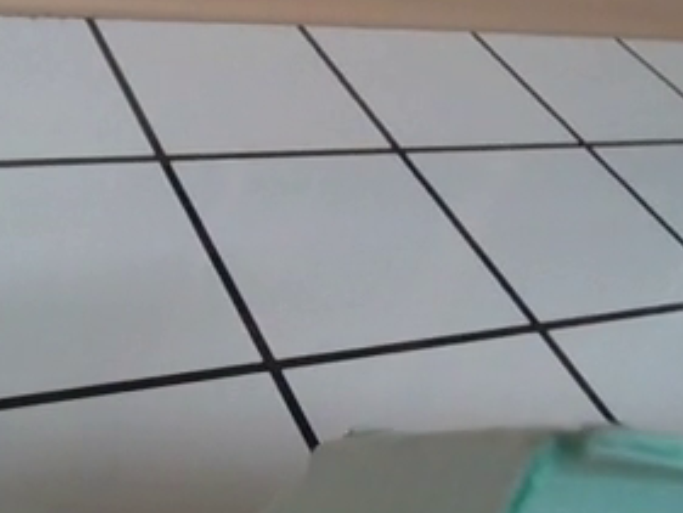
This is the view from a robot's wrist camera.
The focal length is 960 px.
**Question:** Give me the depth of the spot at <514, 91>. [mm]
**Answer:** ~459 mm

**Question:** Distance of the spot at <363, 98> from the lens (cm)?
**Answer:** ~41.3 cm

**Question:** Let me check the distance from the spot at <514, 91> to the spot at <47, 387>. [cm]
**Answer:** ~28.8 cm

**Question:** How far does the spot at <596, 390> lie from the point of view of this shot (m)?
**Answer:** ~0.309 m

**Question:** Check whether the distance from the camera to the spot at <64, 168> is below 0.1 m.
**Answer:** no

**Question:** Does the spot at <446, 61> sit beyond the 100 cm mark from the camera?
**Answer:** no

